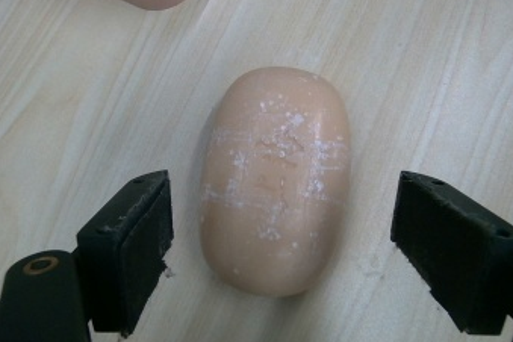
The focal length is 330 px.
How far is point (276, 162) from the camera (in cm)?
12.2
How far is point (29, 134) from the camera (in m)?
0.15
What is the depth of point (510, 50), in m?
0.15
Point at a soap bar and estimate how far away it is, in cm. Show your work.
Pixel: (276, 177)
Edge pixels: (253, 292), (297, 70)
Size in the image = sqrt((297 - 253)^2 + (292 - 70)^2) = 226 px
Real size: about 8.9 cm
Distance from the camera = focal length * real size / size in the image = 330 * 8.9 / 226 = 13.0 cm
